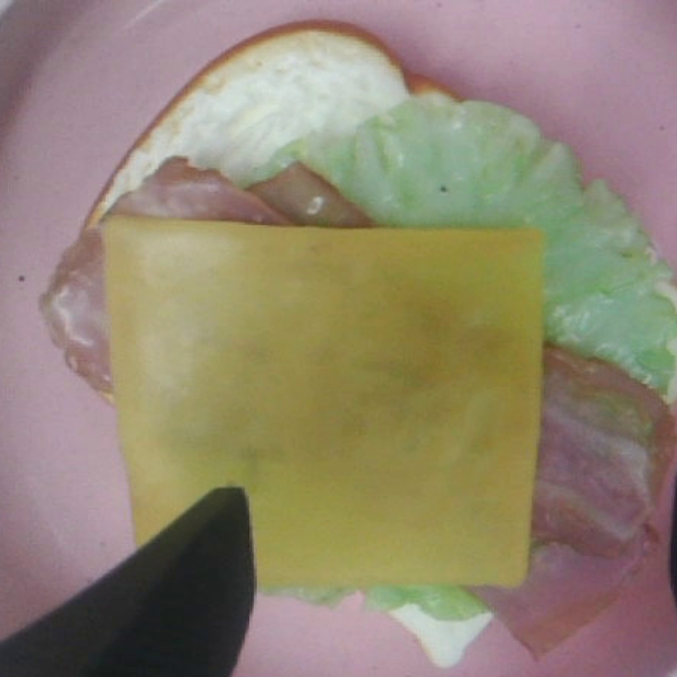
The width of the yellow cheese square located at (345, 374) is 8 cm.
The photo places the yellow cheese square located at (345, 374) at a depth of 15 cm.
